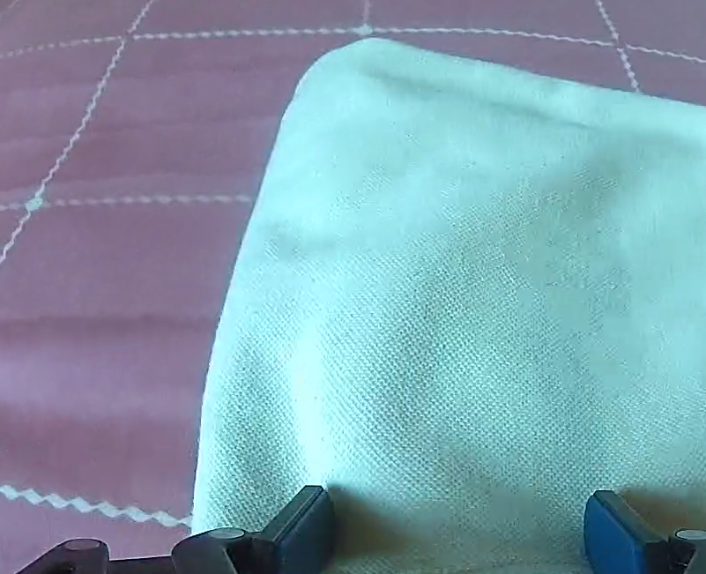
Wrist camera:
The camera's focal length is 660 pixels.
1. closer to camera: the surface at (122, 265) or the surface at (382, 540)?
the surface at (382, 540)
2. In three-dimensional space, how far apart are the surface at (643, 354) and the surface at (382, 540)?
about 8.9 centimeters
3. camera to the surface at (643, 354) distance pls
about 16.9 centimeters
4. i need the depth for the surface at (353, 519)
about 14.1 centimeters
5. What is the depth value of the surface at (224, 482)?
about 15.2 centimeters
6. distance camera the surface at (121, 41)
about 38.8 centimeters
